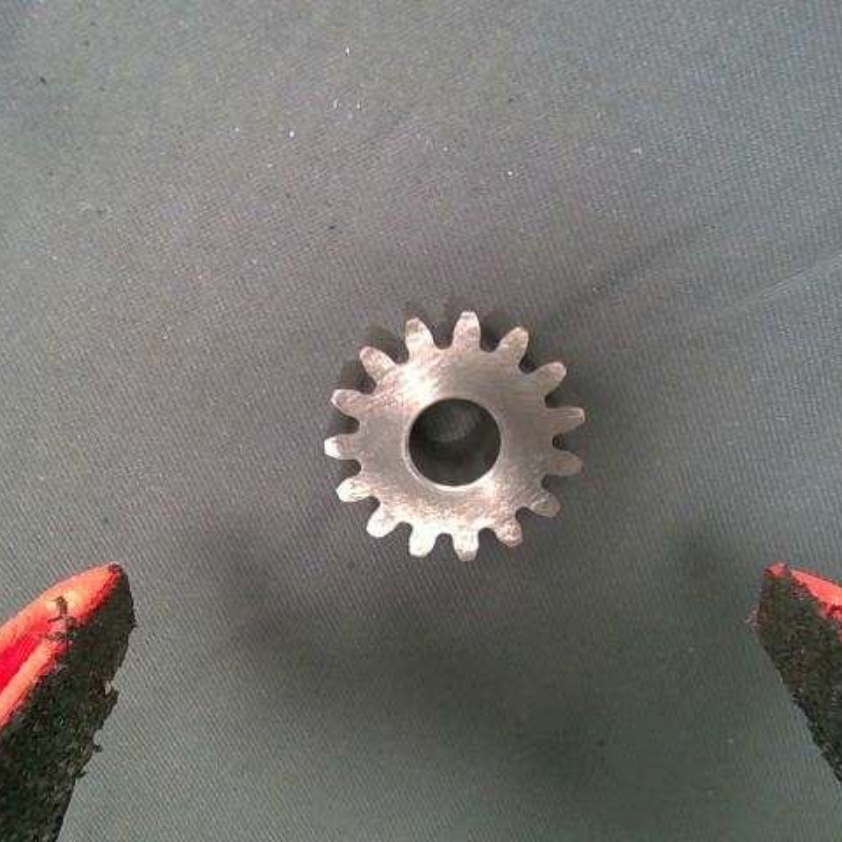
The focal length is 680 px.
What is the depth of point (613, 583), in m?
0.138
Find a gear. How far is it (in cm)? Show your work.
Position in the image: (465, 372)
Edge pixels: (450, 535), (458, 317)
Span in pixels = sqrt((458 - 450)^2 + (535 - 317)^2) = 218 px
True span ≈ 3.7 cm
Depth = focal length * true span / span in pixels = 680 * 3.7 / 218 = 11.5 cm
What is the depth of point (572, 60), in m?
0.112
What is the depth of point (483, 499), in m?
0.116
